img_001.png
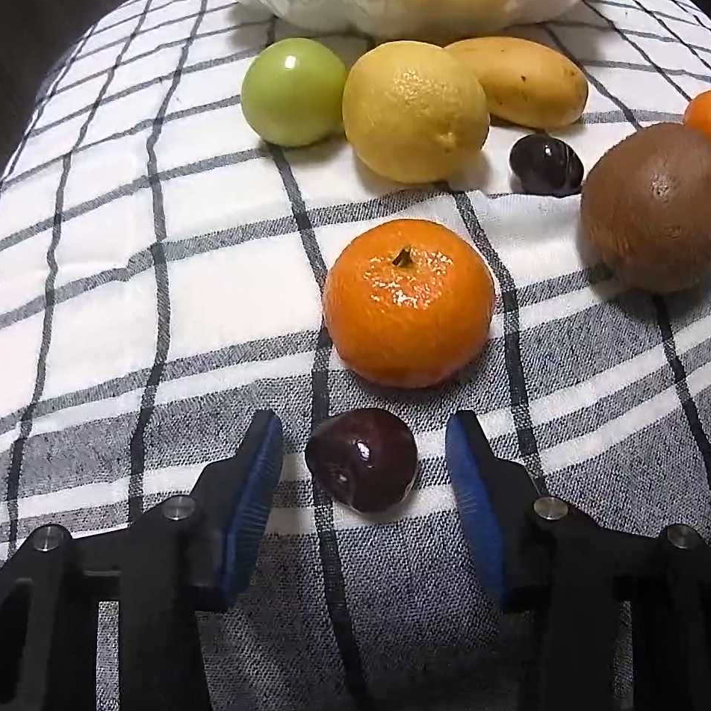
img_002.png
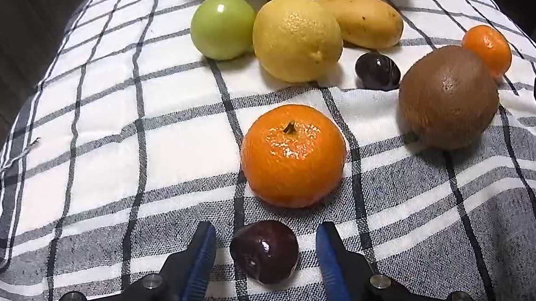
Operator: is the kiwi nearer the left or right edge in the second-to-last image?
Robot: Right
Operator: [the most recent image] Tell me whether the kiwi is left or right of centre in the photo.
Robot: Right
